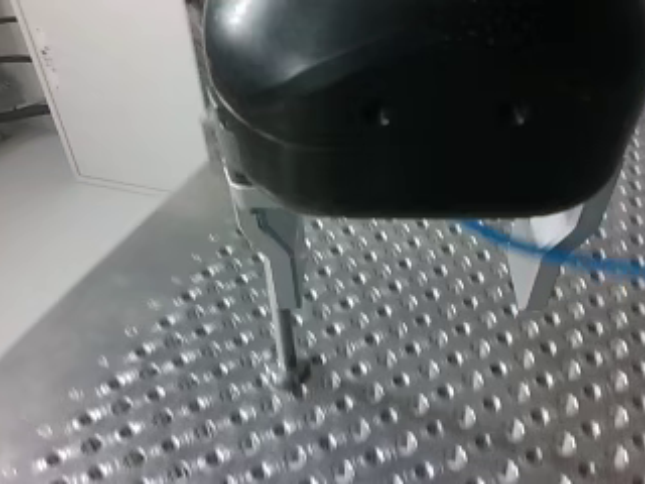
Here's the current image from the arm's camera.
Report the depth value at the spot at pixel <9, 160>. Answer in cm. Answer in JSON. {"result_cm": 193.1}
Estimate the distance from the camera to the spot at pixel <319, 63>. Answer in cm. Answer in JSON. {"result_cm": 7.6}
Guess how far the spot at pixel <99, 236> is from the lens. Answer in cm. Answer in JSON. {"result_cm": 159.2}
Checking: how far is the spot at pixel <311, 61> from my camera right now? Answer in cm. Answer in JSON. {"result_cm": 7.6}
